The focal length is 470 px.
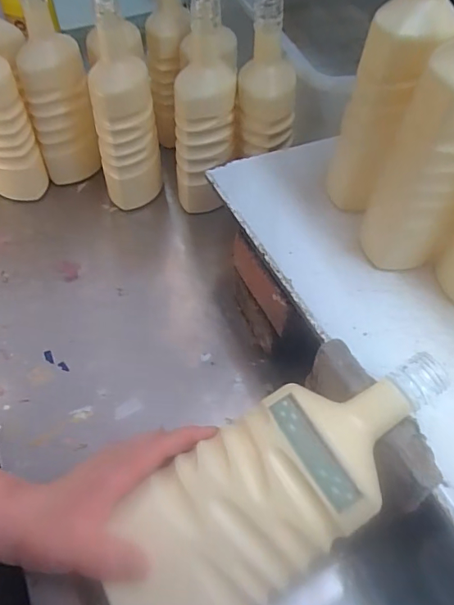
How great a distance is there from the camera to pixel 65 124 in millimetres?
595

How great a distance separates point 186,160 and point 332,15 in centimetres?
46.5

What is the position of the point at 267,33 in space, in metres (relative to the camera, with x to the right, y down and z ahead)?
(0.042, -0.281, 0.496)

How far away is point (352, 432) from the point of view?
0.997ft

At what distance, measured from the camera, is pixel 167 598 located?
0.274 metres

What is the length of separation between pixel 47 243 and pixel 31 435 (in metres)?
0.261

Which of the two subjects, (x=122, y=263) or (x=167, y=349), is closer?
(x=167, y=349)

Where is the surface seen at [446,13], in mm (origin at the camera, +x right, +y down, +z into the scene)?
(174, -230, 378)

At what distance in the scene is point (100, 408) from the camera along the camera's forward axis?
1.551 ft

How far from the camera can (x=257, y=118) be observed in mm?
541

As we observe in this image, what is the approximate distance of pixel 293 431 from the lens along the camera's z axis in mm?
299

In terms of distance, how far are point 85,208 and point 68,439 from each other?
13.08 inches

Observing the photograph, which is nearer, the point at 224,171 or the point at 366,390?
the point at 366,390

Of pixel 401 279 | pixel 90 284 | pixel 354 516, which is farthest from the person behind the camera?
pixel 90 284

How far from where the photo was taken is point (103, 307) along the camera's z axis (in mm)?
550

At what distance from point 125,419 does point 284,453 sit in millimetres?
222

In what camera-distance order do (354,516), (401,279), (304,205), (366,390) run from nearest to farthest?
(354,516) < (366,390) < (401,279) < (304,205)

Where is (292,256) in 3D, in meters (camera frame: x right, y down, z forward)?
(0.063, -0.044, 0.455)

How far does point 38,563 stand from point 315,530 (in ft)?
0.585

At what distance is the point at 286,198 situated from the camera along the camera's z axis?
1.663 feet

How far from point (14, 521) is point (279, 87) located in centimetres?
47.8

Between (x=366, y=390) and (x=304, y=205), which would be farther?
(x=304, y=205)

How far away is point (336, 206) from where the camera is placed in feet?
1.613
